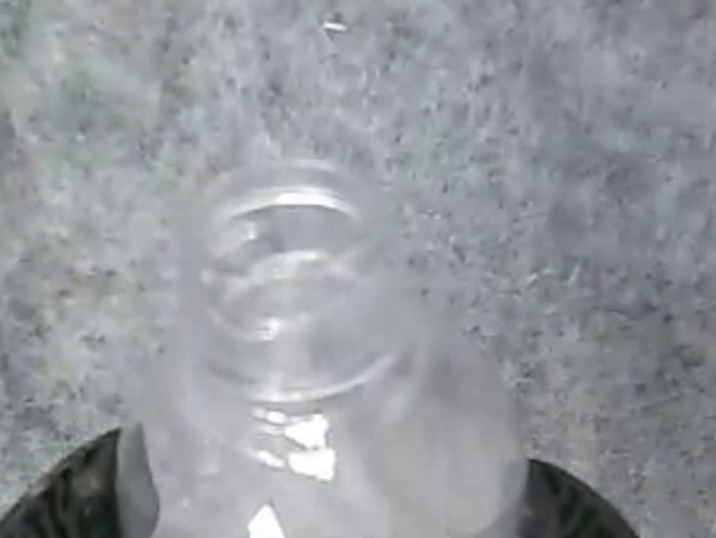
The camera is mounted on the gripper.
Prompt: The surface at (526, 510) is how far from the camera?
[A] 126 millimeters
[B] 273 millimeters
Response: [A]

Prompt: I want to know how far the surface at (586, 458) is from the camera.
[A] 123 millimeters
[B] 182 millimeters
[C] 84 millimeters
[D] 268 millimeters
Response: [B]

Prompt: Give me the range from the camera to the surface at (705, 165).
[A] 172 millimeters
[B] 372 millimeters
Response: [A]

Prompt: What distance separates the surface at (93, 17) from the surface at (22, 189)?
[A] 16 millimeters
[B] 29 millimeters
[C] 51 millimeters
Response: [B]

Prompt: Say the depth of the surface at (1, 367).
[A] 172 millimeters
[B] 377 millimeters
Response: [A]

